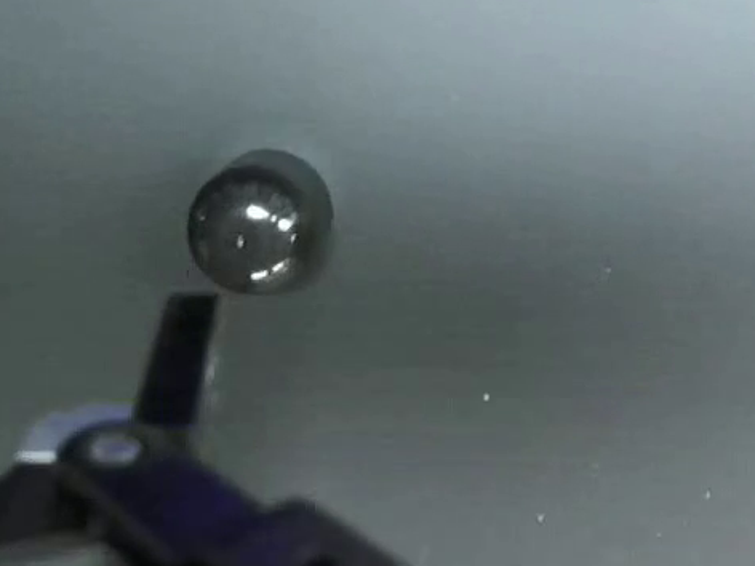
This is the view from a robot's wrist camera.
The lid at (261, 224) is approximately 6 cm in width.
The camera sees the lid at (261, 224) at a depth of 45 cm.
